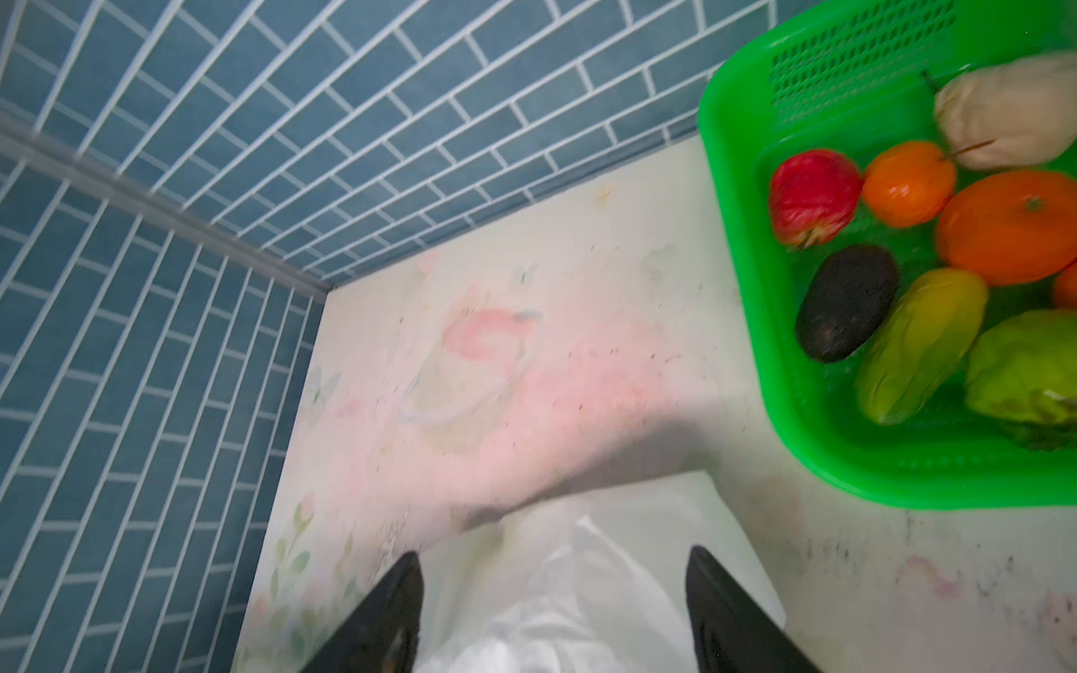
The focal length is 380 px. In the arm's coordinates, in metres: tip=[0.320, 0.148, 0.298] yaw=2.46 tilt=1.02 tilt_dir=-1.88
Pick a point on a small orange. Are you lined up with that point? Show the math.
Small orange: at (906, 184)
Spot straight below the gripper: (720, 549)
Offset right in the picture ≈ 0.186 m
Offset up in the picture ≈ 0.234 m
Picture right, in the arm's axes = (cos(yaw), sin(yaw)) = (cos(2.46), sin(2.46)) = (-0.777, 0.630)
Picture up, in the arm's axes = (-sin(yaw), cos(yaw)) = (-0.630, -0.777)
Move = offset right * picture right + offset up * picture up = 0.186 * (-0.777, 0.630) + 0.234 * (-0.630, -0.777) = (-0.292, -0.065) m
New position = tip + move = (0.320, 0.148) + (-0.292, -0.065) = (0.028, 0.083) m
Distance to move = sqrt((-0.292)^2 + (-0.065)^2) = 0.299 m
Lined up (within 0.02 m)? 0.299 >= 0.02, so no
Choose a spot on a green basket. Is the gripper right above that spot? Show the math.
Green basket: at (733, 233)
Spot straight below the gripper: (720, 549)
Offset right in the picture ≈ 0.066 m
Offset up in the picture ≈ 0.211 m
Picture right, in the arm's axes = (cos(yaw), sin(yaw)) = (cos(2.46), sin(2.46)) = (-0.777, 0.630)
Picture up, in the arm's axes = (-sin(yaw), cos(yaw)) = (-0.630, -0.777)
Move = offset right * picture right + offset up * picture up = 0.066 * (-0.777, 0.630) + 0.211 * (-0.630, -0.777) = (-0.184, -0.122) m
New position = tip + move = (0.320, 0.148) + (-0.184, -0.122) = (0.136, 0.026) m
Distance to move = sqrt((-0.184)^2 + (-0.122)^2) = 0.221 m
Lined up (within 0.02 m)? 0.221 >= 0.02, so no
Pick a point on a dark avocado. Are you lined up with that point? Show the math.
Dark avocado: at (847, 303)
Spot straight below the gripper: (720, 549)
Offset right in the picture ≈ 0.126 m
Offset up in the picture ≈ 0.154 m
Picture right, in the arm's axes = (cos(yaw), sin(yaw)) = (cos(2.46), sin(2.46)) = (-0.777, 0.630)
Picture up, in the arm's axes = (-sin(yaw), cos(yaw)) = (-0.630, -0.777)
Move = offset right * picture right + offset up * picture up = 0.126 * (-0.777, 0.630) + 0.154 * (-0.630, -0.777) = (-0.195, -0.040) m
New position = tip + move = (0.320, 0.148) + (-0.195, -0.040) = (0.125, 0.108) m
Distance to move = sqrt((-0.195)^2 + (-0.040)^2) = 0.199 m
Lined up (within 0.02 m)? 0.199 >= 0.02, so no
